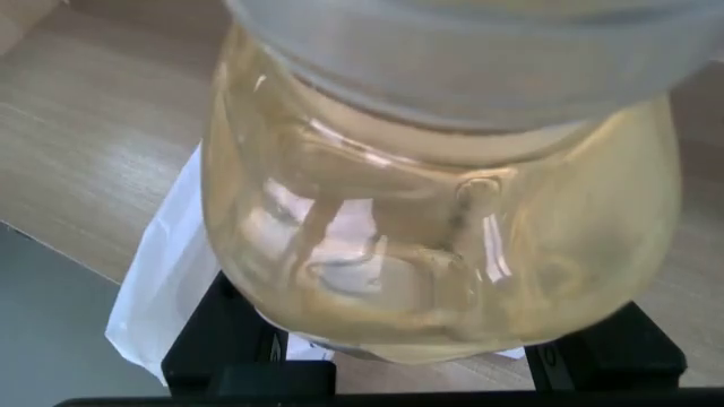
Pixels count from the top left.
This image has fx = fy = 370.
Which one's further back, point x=177, y=195 or point x=119, y=171?
point x=119, y=171
Which one's further back, point x=699, y=175 or point x=92, y=36?
point x=92, y=36
Which one's further back, point x=496, y=382 or point x=25, y=184?
point x=25, y=184
How much distance separates the camera from point x=83, y=86 in mm? No need to be exact. Leave out the unit.
527
Find the real distance, not the image one, between point x=83, y=86 and point x=119, y=171. I need it in mm. No need to be exact. Leave out the unit.
186
